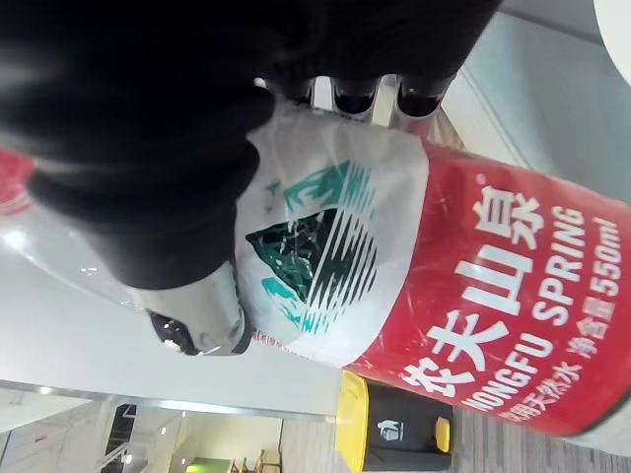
Point (53, 257) from the bottle near (394, 297), distance, in centimeters? Digits only.
Answer: 10.3
Point (239, 231) from point (247, 326), distance, in centimeters? Digits only.
Answer: 3.1
Point (504, 40) from point (161, 261), distance, in centimeters? Digits only.
Answer: 66.6
Point (325, 175) from point (517, 274), distance, in centimeters? Digits only.
Answer: 5.4
What's the range from the camera to the bottle near (394, 297), in centimeters? Digits only.
Answer: 8.1
Guess how far point (239, 231) is from the lens. Use centimeters. Digits only.
Answer: 8.1
